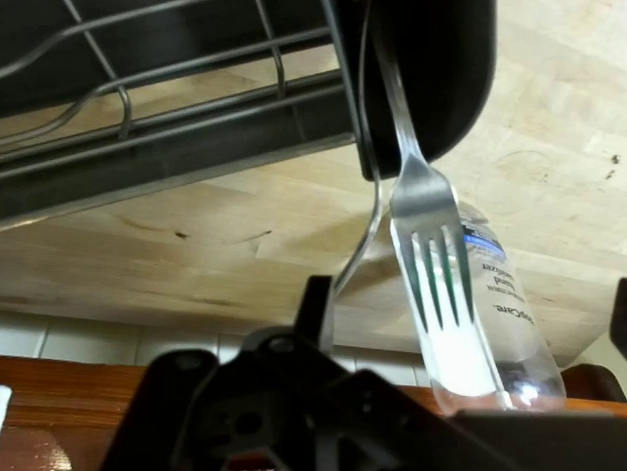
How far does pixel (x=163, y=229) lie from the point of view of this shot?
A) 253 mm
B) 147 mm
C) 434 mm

C

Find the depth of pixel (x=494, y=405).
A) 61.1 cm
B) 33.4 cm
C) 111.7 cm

B

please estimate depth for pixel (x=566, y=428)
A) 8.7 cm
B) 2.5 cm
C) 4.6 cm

A

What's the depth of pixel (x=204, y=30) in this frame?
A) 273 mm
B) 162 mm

A

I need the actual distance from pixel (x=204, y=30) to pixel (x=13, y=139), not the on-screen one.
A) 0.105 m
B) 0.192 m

A

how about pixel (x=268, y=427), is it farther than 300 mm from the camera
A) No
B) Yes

A

